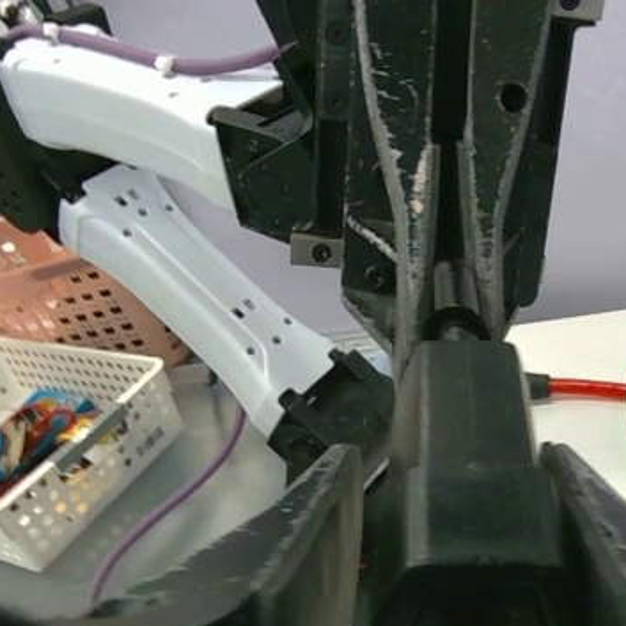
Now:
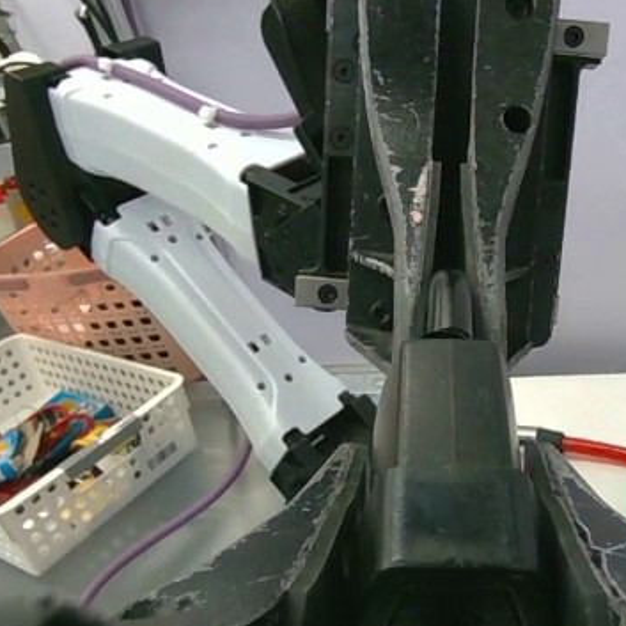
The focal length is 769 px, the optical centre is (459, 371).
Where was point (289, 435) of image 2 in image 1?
[284, 396]
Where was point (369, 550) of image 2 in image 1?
on the gripper
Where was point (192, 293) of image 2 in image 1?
[169, 265]
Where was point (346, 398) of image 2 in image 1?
[336, 355]
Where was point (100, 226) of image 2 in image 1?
[66, 205]
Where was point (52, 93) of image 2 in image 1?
out of view
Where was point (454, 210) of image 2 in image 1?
moved
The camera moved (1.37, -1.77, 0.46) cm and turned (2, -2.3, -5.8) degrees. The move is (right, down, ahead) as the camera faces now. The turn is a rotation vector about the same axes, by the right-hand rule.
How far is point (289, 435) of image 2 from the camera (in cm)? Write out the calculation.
Same point in image 1: (284, 396)
Lens distortion: small
Without the rotation = (284, 396) rotated by (-2, 2.3, 5.8) degrees = (313, 406)
Parallax in y = 406 - 435 = -29 px
Pixels from centre = 406 - 371 = 35 px
Depth = (focal length * move down - pixels from centre * move ahead) / parallax = (769 * (-1.77) - 35 * 0.46) / (-29) = (-1361.13 - 16.1) / (-29) = -1377.23 / (-29) = 47.5 cm
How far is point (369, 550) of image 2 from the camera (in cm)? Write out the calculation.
Same point in image 1: it moves with the camera, so can't triangulate
Estimated depth: about 9.8 cm
